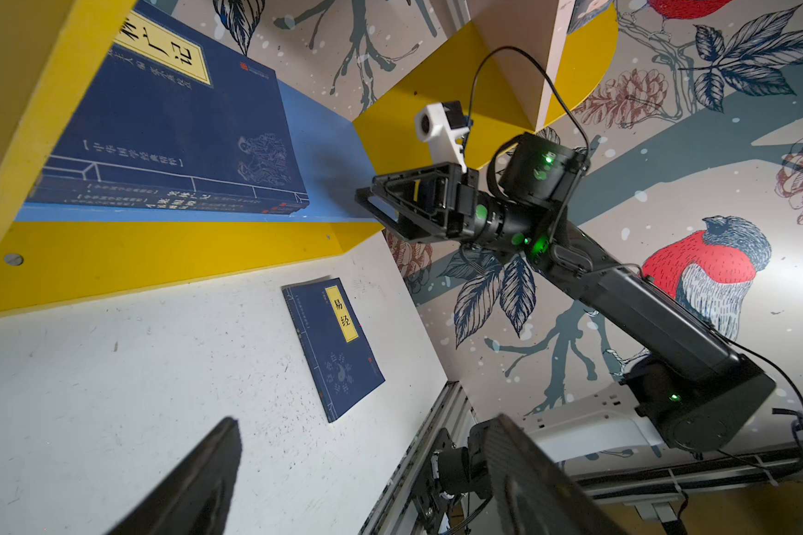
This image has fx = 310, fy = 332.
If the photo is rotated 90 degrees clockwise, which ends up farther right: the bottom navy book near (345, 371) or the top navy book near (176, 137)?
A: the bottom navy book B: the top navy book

B

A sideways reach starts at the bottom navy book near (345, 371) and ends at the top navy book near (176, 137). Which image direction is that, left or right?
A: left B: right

A

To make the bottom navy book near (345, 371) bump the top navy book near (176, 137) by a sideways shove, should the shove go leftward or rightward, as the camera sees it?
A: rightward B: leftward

B

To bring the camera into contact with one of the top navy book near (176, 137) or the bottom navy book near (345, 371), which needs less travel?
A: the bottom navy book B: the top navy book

B

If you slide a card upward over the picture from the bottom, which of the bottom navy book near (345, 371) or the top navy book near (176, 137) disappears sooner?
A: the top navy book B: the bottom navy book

B

